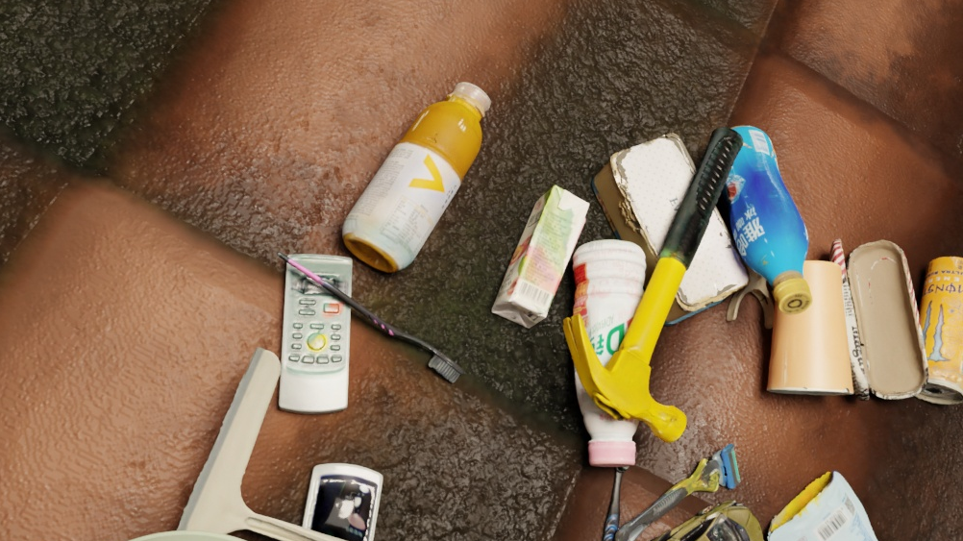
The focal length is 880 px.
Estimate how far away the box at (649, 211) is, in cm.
84.8
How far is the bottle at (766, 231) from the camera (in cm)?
82.9
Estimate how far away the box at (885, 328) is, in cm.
87.3
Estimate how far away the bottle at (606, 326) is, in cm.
78.8
